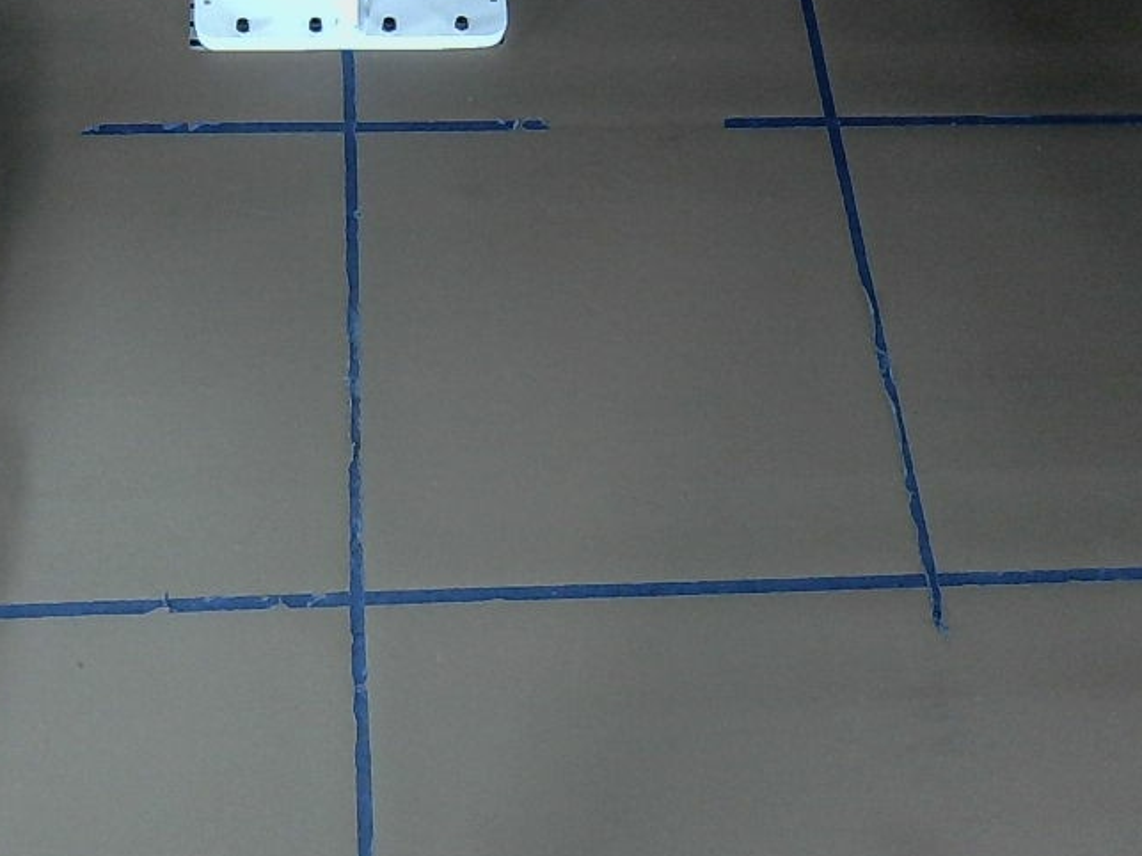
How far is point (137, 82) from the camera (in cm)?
100.7
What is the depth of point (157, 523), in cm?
85.1
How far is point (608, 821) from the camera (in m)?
0.780
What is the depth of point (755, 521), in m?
0.869
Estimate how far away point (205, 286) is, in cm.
92.6
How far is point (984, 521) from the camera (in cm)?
87.9
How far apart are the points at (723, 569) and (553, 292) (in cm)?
24.6
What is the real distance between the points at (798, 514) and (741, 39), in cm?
43.7
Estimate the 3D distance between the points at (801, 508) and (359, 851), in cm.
39.0
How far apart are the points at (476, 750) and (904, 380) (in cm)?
43.0
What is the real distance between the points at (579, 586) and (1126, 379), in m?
0.457
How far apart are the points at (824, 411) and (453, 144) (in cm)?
36.1
